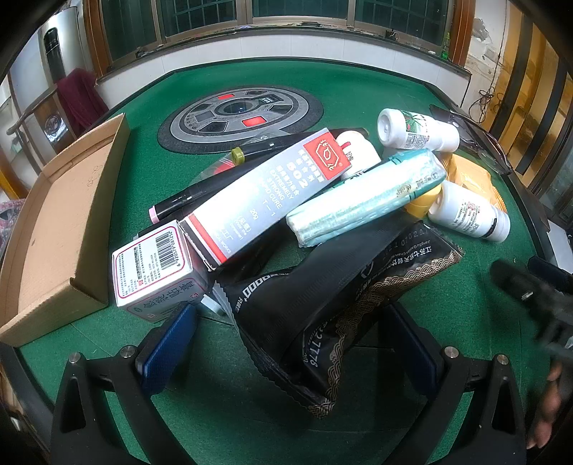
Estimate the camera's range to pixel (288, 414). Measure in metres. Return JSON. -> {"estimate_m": 0.086}
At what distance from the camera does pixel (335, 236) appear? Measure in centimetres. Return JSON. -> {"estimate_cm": 9.6}
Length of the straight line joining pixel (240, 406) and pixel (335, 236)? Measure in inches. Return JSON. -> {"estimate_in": 3.9}
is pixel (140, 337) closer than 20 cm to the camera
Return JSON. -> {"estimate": true}
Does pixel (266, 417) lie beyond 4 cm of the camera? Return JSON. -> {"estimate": true}
